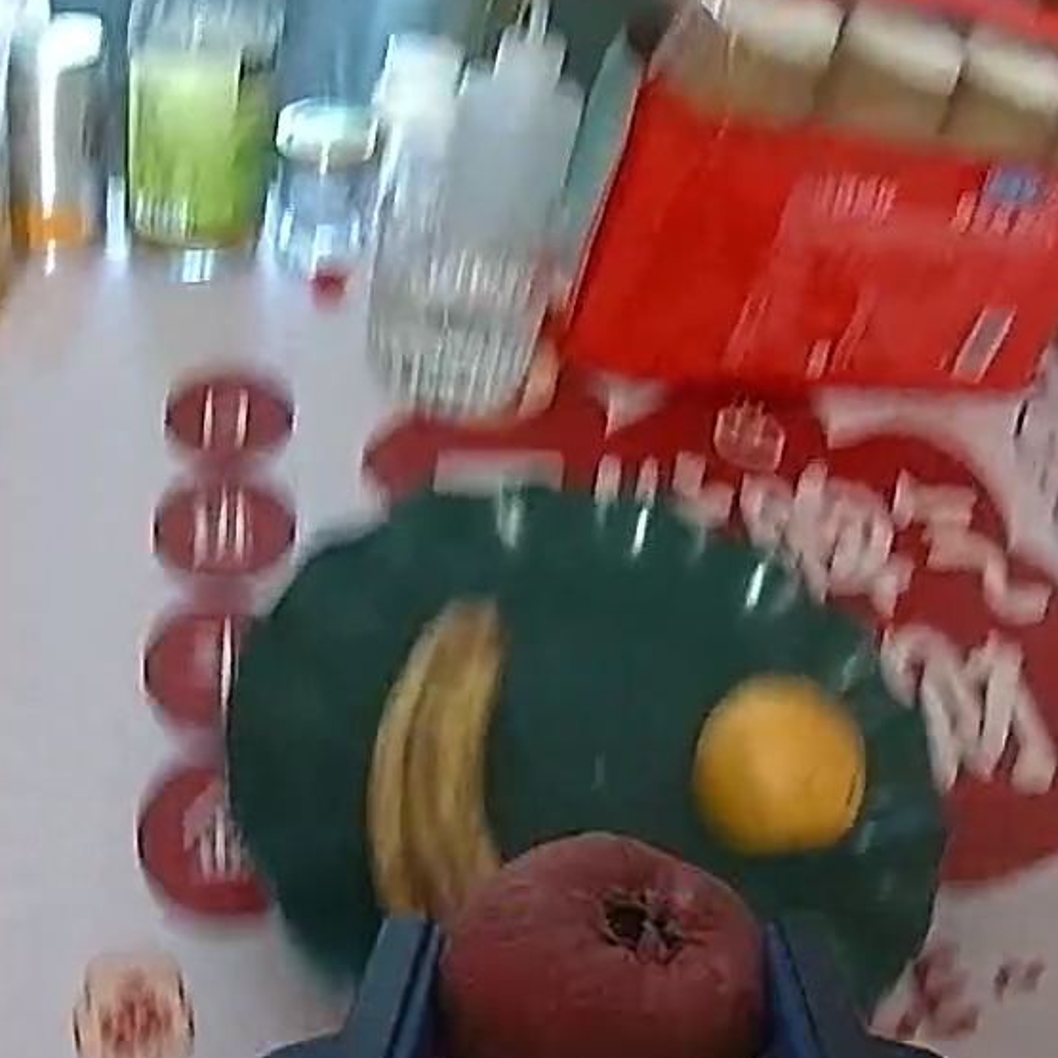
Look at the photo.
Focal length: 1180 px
Q1. I need the width of the yellow fruit at pixel (776, 752). Report lengths in mm.
A1. About 54 mm.

